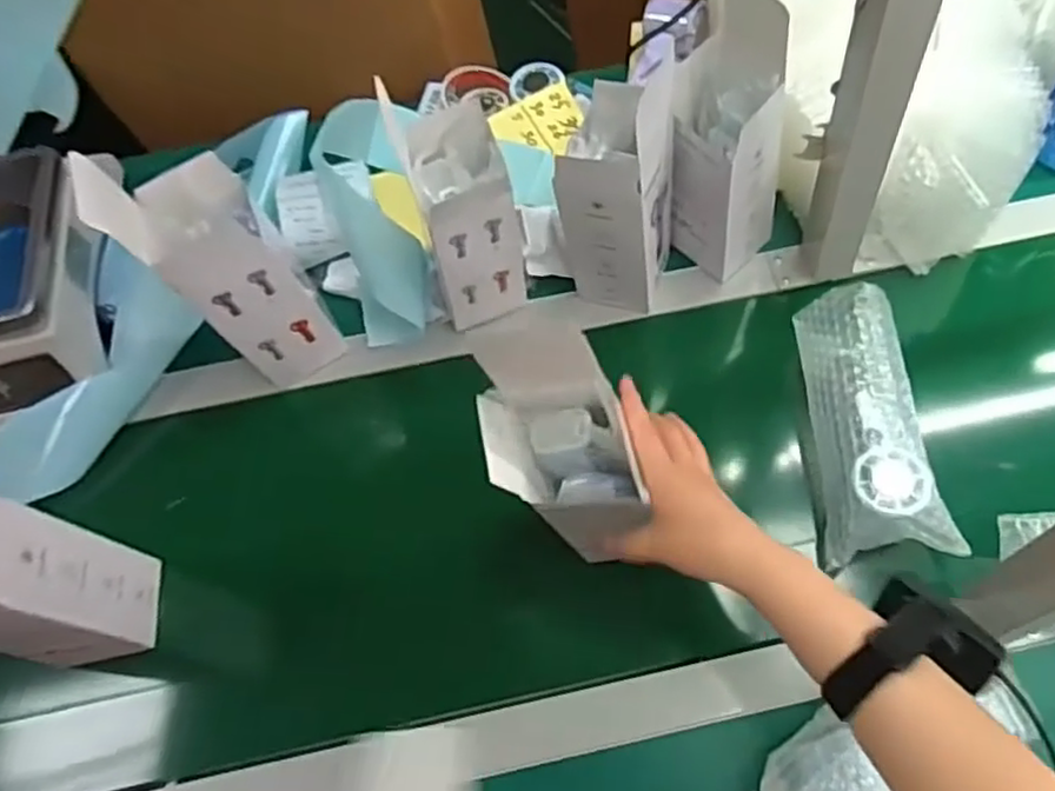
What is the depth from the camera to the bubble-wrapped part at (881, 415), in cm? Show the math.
Opposite edges: (861, 282), (894, 545)
Actual size parallel to the image plane ≈ 20.8 cm
Size in the image = √((894 - 861)² + (545 - 282)²) = 265 px
Focal length ≈ 770 px
Distance = focal length × actual size / size in the image = 770 × 20.8 / 265 = 60.4 cm
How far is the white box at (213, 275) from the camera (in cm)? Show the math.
Opposite edges: (71, 155), (323, 368)
Actual size parallel to the image plane ≈ 26.1 cm
Size in the image = √((323 - 71)² + (368 - 155)²) = 330 px
Distance = focal length × actual size / size in the image = 770 × 26.1 / 330 = 60.9 cm
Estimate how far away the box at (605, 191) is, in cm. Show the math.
Opposite edges: (654, 44), (647, 312)
Actual size parallel to the image plane ≈ 22.2 cm
Size in the image = √((654 - 647)² + (312 - 44)²) = 268 px
Distance = focal length × actual size / size in the image = 770 × 22.2 / 268 = 63.8 cm
